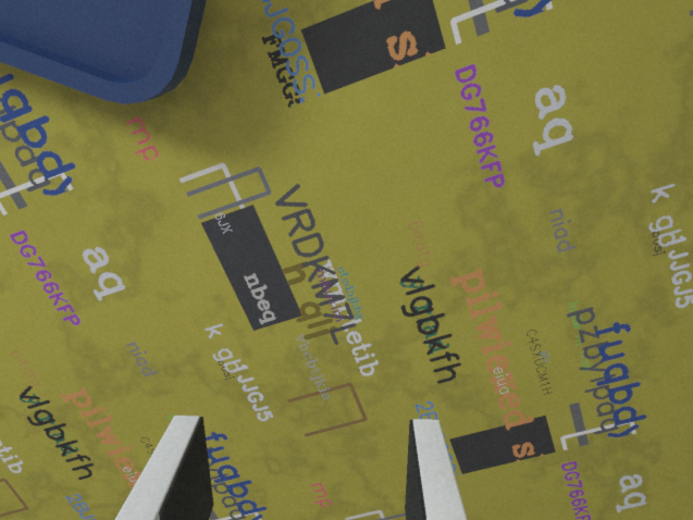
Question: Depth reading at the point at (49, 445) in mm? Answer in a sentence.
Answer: It's roughly 229 mm from the lens.

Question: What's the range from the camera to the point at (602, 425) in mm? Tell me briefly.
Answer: Estimated at 213 mm.

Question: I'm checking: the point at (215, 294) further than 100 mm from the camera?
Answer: Yes.

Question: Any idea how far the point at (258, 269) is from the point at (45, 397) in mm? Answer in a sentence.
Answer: I'd say 110 mm.

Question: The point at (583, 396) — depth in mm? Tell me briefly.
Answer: About 208 mm.

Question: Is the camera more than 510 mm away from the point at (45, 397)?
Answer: No.

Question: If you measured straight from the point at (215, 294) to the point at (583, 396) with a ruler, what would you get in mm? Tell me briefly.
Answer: Close to 147 mm.

